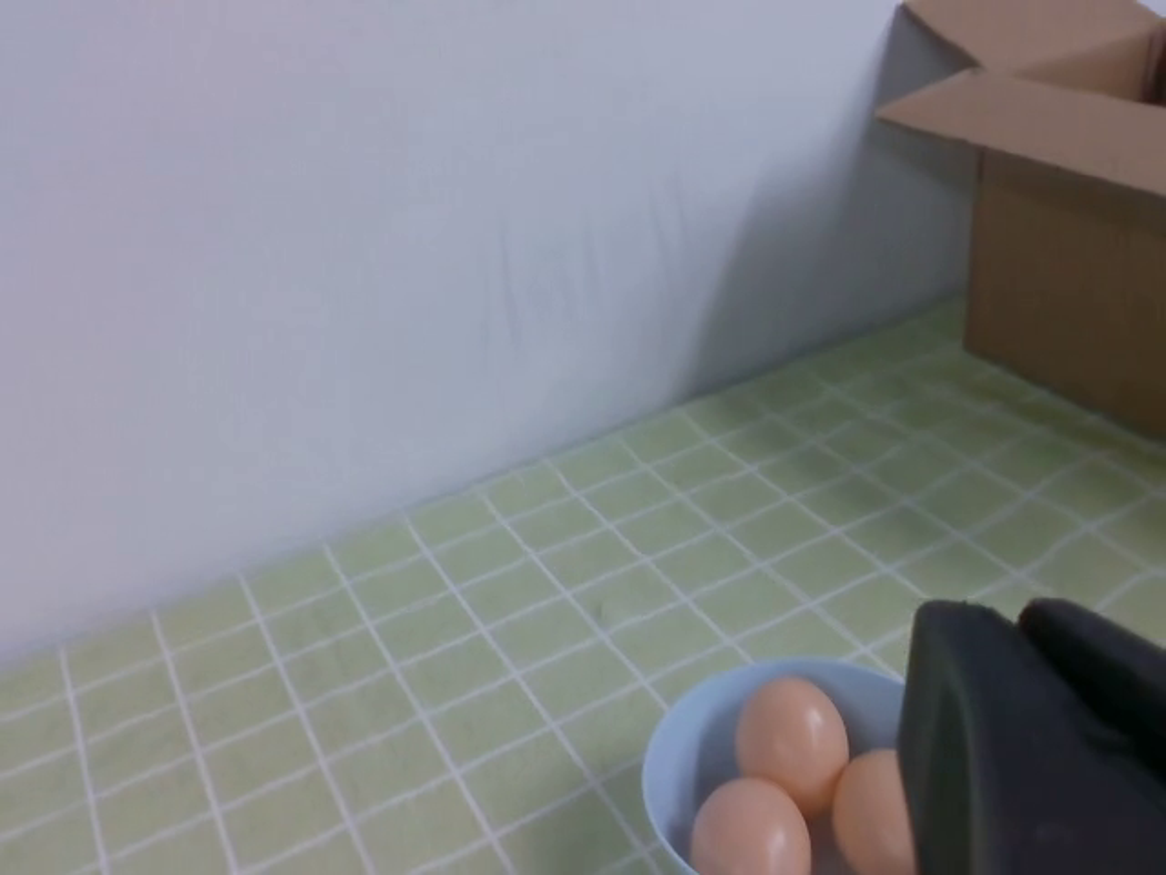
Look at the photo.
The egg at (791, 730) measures 1.7 inches across.
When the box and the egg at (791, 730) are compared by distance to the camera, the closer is the egg.
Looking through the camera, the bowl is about 17.1 inches away.
